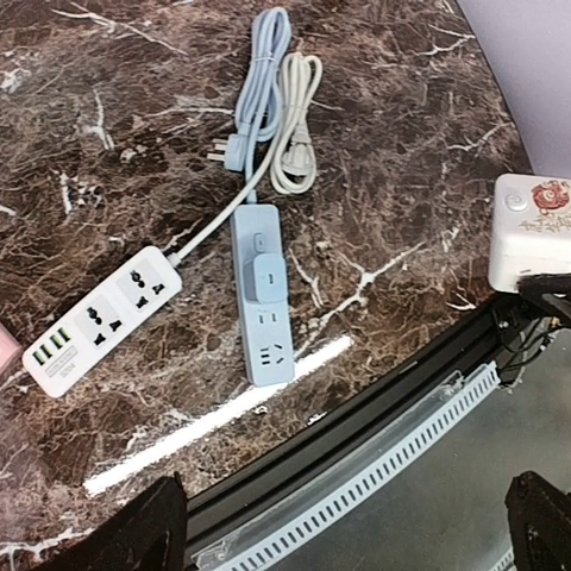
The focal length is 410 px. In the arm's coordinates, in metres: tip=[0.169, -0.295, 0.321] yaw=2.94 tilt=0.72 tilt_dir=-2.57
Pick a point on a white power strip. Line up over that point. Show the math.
White power strip: pixel (145, 282)
Where the gripper would land: (175, 365)
Error right in the picture ≈ -0.030 m
Error up in the picture ≈ 0.076 m
Picture right, in the arm's axes = (cos(yaw), sin(yaw)) = (cos(2.94), sin(2.94)) = (-0.980, 0.200)
Picture up, in the arm's axes = (-sin(yaw), cos(yaw)) = (-0.200, -0.980)
Move = error right · picture right + error up · picture up = -0.030 · (-0.980, 0.200) + 0.076 · (-0.200, -0.980) = (0.014, -0.080) m
New position = tip + move = (0.169, -0.295) + (0.014, -0.080) = (0.183, -0.375) m
Distance to move = √(0.014² + (-0.080)²) = 0.081 m
Lined up already (within 0.02 m)? 0.081 ≥ 0.02, so no
